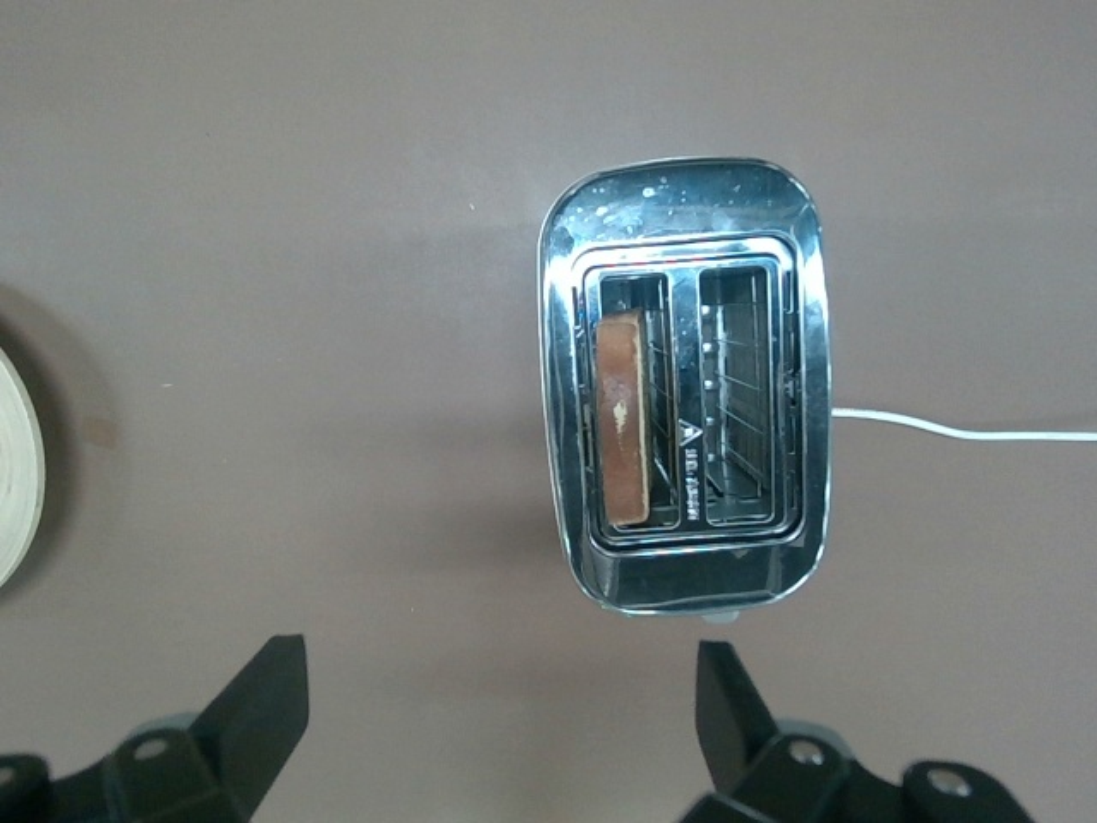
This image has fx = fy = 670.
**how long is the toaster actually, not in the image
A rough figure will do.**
10 inches

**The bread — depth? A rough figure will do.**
12 inches

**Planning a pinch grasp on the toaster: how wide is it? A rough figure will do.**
6 inches

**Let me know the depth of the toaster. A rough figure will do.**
14 inches

